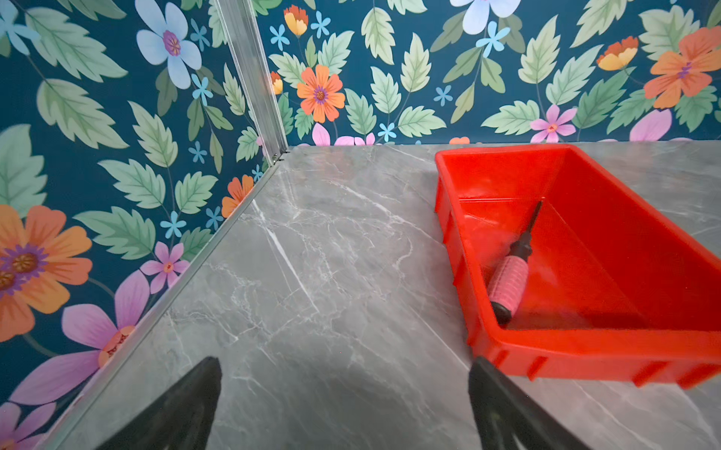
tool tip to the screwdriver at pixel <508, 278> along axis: 0.09m
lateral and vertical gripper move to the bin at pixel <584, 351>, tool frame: Right: 0.12m / down: 0.02m
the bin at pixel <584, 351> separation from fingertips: 0.12m
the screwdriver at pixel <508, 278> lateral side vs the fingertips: Right
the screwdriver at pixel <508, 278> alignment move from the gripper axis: Right: 0.12m / down: 0.04m
